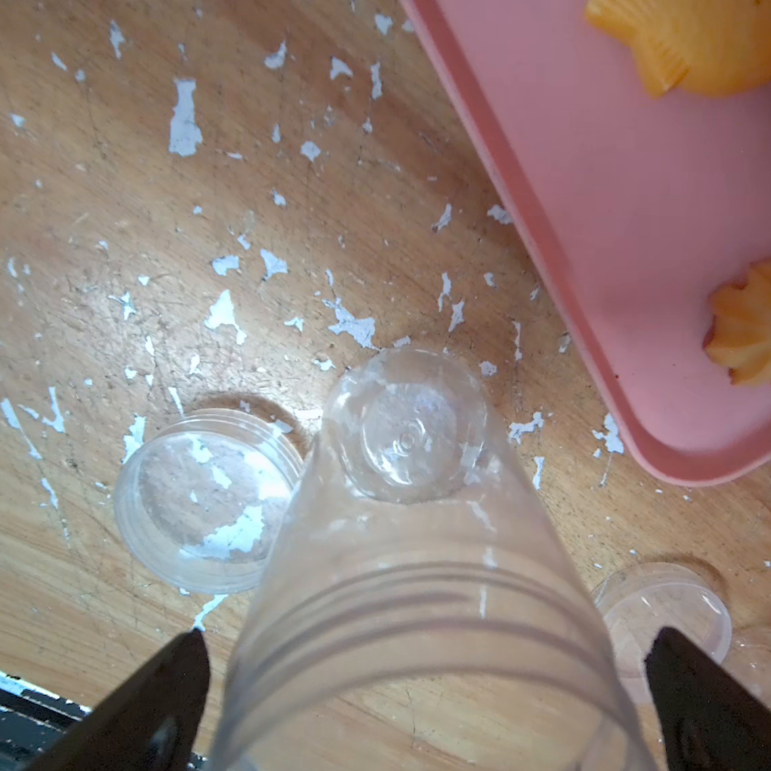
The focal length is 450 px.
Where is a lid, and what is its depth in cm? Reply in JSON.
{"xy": [206, 485], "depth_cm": 17.6}
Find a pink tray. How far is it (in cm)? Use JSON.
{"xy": [652, 193], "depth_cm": 14.9}
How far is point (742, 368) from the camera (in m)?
0.16
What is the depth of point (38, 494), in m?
0.17
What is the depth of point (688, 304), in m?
0.16
